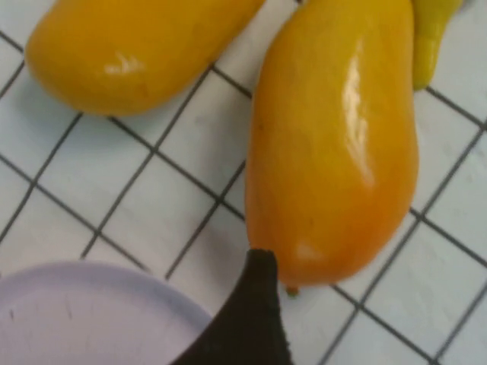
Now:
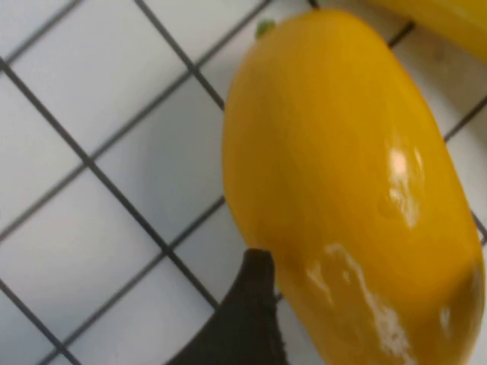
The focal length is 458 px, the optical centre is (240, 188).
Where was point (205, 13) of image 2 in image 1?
out of view
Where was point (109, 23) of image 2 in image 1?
out of view
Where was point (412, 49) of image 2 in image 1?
out of view
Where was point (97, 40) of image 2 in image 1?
out of view
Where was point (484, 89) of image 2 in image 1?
out of view
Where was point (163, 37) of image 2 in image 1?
out of view
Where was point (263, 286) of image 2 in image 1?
on the gripper
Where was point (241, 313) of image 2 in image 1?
on the gripper
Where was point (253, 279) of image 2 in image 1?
on the gripper
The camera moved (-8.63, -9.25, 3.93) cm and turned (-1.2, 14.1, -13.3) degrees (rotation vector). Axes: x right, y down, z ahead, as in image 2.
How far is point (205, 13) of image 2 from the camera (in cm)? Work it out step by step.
Match in image 1: out of view, so can't triangulate
Depth by eye ≈ 16.9 cm
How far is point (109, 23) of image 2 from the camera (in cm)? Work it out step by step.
Match in image 1: out of view, so can't triangulate
Depth by eye ≈ 16.6 cm
